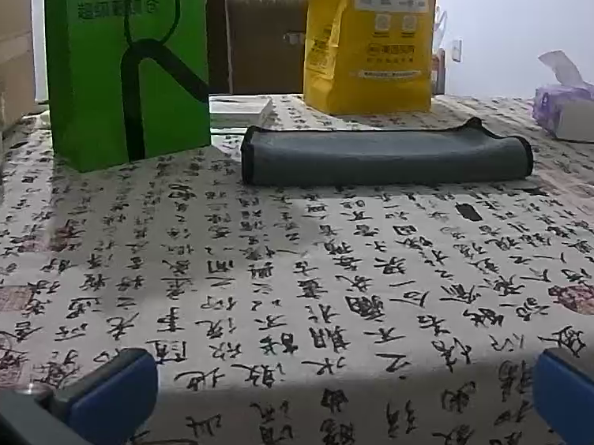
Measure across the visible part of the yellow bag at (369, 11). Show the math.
Physical span ≈ 19.7 cm
Endpoints: (308, 8), (434, 15)
Span in pixels = √((434 − 308)² + (15 − 8)²) = 126 px
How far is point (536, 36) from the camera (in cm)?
168.3
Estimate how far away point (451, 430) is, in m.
0.305
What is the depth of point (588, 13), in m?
1.394
